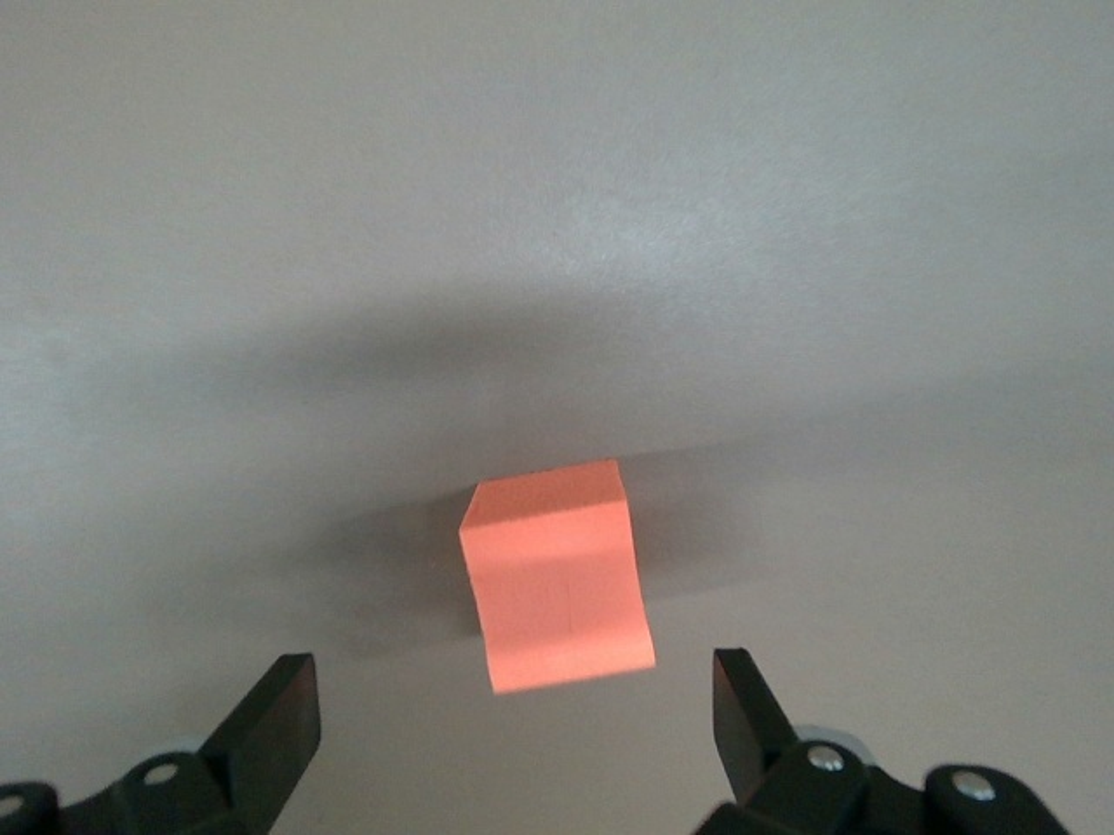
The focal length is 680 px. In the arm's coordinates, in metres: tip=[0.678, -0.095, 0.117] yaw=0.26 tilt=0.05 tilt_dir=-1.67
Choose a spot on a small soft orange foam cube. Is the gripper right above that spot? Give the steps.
Small soft orange foam cube: pixel (547, 540)
Going straight down, the gripper lands at: (532, 557)
Error right in the picture ≈ 0.005 m
Error up in the picture ≈ 0.006 m
Picture right, in the arm's axes = (cos(yaw), sin(yaw)) = (cos(0.26), sin(0.26)) = (0.966, 0.257)
Picture up, in the arm's axes = (-sin(yaw), cos(yaw)) = (-0.257, 0.966)
Move = error right × picture right + error up × picture up = 0.005 × (0.966, 0.257) + 0.006 × (-0.257, 0.966) = (0.003, 0.007) m
Goal = tip + move = (0.678, -0.095) + (0.003, 0.007) = (0.681, -0.088) m
Distance to move = √(0.003² + 0.007²) = 0.008 m
Lined up (within 0.02 m)? 0.008 < 0.02, so yes
